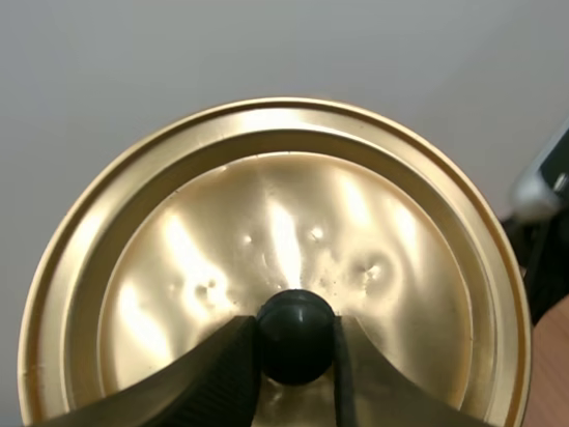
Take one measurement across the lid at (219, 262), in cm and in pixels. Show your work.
Physical size ≈ 16.4 cm
Opposite edges: (43, 258), (517, 270)
Apparent size = √((517 - 43)² + (270 - 258)²) = 474 px
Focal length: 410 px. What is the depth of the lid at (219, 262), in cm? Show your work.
Depth = focal length × physical size / apparent size = 410 × 16.4 / 474 = 14.2 cm
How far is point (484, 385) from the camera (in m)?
0.143
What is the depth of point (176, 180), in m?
0.151
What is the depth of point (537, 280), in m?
0.271
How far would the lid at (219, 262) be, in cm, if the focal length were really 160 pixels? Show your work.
Depth = focal length × physical size / apparent size = 160 × 16.4 / 474 = 5.5 cm
